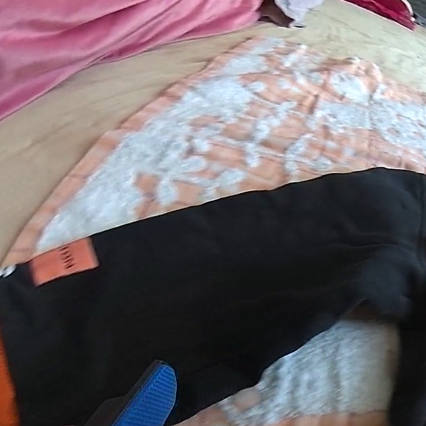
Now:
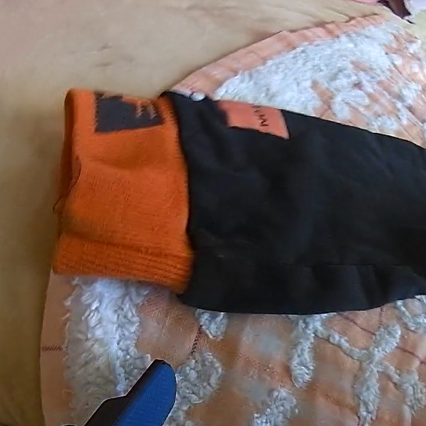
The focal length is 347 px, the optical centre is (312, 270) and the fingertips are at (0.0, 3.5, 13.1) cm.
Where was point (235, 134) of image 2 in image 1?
[41, 293]
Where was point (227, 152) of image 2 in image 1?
[35, 316]
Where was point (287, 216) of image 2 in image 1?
[84, 359]
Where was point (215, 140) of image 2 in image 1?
[24, 310]
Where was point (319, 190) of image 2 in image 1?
[115, 317]
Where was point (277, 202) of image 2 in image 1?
[77, 348]
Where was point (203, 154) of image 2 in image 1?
[16, 329]
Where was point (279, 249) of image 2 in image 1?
[78, 394]
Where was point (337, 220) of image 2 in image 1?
[131, 344]
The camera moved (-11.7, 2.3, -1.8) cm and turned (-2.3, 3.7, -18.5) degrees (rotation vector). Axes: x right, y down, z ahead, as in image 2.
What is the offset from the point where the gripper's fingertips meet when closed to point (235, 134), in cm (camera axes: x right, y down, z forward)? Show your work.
Match in image 1: (41, 293)
Lens distortion: too large to triangulate
Depth ~ 15.6 cm
Right of the camera ~ -3.8 cm
Down from the camera ~ -6.6 cm
From the fingertips = (right, down, depth) - fingertips = (-3.8, -6.6, 15.6) - (0.0, 3.5, 13.1) = (-3.8, -10.1, 2.5) cm
Between the fingers? no
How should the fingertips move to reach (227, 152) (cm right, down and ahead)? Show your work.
Match in image 1: (35, 316)
Lens distortion: too large to triangulate
Depth ~ 14.6 cm
Right of the camera ~ -3.8 cm
Down from the camera ~ -5.3 cm
From the fingertips = (right, down, depth) - fingertips = (-3.8, -5.3, 14.6) - (0.0, 3.5, 13.1) = (-3.8, -8.8, 1.5) cm
Between the fingers? no
